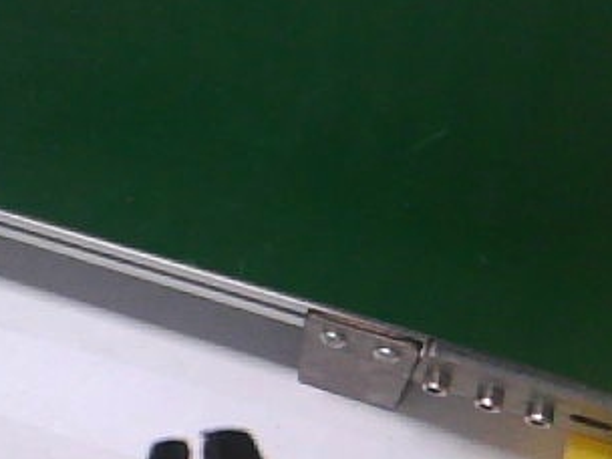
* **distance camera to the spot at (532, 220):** 29.4 cm
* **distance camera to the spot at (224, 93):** 30.6 cm
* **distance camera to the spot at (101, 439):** 33.1 cm
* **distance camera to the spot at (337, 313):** 28.1 cm
